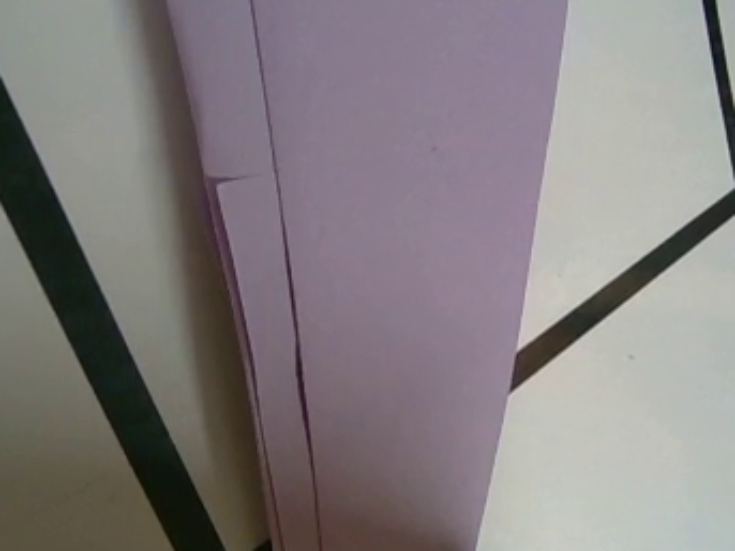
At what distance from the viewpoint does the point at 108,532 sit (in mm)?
71

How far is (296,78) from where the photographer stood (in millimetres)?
75

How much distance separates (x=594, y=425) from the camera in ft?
0.36

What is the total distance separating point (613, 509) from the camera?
113mm

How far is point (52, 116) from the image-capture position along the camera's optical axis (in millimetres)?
68

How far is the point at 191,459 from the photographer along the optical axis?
0.248 ft

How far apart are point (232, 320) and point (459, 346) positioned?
0.02 meters

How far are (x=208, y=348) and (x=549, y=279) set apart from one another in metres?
0.04

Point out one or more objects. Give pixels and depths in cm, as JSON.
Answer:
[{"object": "layered paper", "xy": [408, 114], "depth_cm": 8.2}]

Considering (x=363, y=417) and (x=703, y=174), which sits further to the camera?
(x=703, y=174)

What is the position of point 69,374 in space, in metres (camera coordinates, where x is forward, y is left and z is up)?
(0.069, 0.023, -0.008)

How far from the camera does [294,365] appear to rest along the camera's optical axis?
77mm

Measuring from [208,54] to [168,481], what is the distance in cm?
3.6

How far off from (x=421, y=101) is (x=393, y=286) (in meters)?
0.02

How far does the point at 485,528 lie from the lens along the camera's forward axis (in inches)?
3.87

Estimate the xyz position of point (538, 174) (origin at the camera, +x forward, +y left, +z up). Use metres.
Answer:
(0.095, -0.019, 0.011)

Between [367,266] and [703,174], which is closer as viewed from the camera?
[367,266]

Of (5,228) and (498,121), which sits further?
(498,121)
